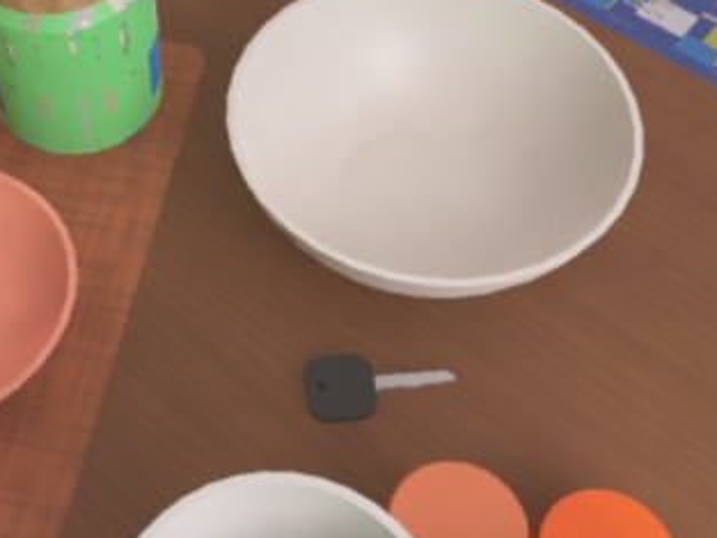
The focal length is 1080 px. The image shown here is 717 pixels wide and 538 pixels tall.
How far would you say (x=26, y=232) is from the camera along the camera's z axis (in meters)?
0.443

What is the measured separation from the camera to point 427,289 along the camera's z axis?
1.330ft

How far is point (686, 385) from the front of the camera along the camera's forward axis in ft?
1.488

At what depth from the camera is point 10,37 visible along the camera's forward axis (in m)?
0.420

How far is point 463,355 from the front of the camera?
0.451 metres

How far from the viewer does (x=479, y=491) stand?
369mm

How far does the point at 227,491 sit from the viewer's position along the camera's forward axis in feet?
0.984

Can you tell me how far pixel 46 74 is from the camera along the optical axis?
43.5 cm
